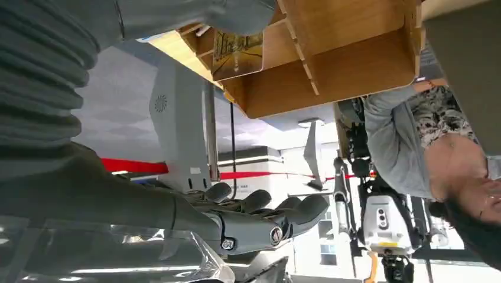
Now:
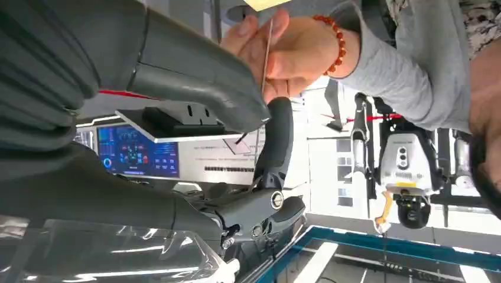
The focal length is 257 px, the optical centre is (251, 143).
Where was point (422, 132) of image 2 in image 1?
[395, 195]
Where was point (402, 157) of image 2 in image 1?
[381, 217]
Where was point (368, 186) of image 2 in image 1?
[351, 244]
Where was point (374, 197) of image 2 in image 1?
[359, 254]
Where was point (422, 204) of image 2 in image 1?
[405, 263]
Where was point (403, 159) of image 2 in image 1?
[382, 219]
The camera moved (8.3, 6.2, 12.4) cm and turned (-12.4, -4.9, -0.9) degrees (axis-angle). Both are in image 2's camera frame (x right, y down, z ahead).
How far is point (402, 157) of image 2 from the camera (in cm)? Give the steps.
Same point in image 1: (381, 217)
Lens distortion: small
Without the rotation = (381, 217) rotated by (12.4, 4.9, 0.9) degrees = (403, 164)
Parallax in y = 164 - 157 = 7 px, too small to triangulate
Depth by eye ≈ 156.3 cm
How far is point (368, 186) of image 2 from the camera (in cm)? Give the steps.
Same point in image 1: (351, 244)
Lens distortion: small
Without the rotation = (351, 244) rotated by (12.4, 4.9, 0.9) degrees = (369, 188)
Parallax in y = 188 - 186 = 2 px, too small to triangulate
Depth by eye ≈ 557.9 cm
